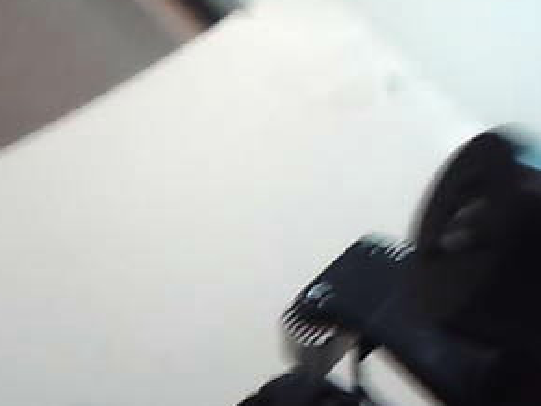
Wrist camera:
camera to the point at (536, 225) longer than camera to the point at (434, 236)? Write 1 for yes and 0 for no.
Answer:
0
Is the point at (152, 169) nearer to the point the photo was taken from than the point at (15, 65)? Write 1 for yes and 0 for no.
Answer:
1
Distance of the point at (256, 152) from the lens?
Answer:
about 54.2 centimetres
From where this photo was taken, how far away is the point at (430, 126)?
Answer:
about 62.0 centimetres
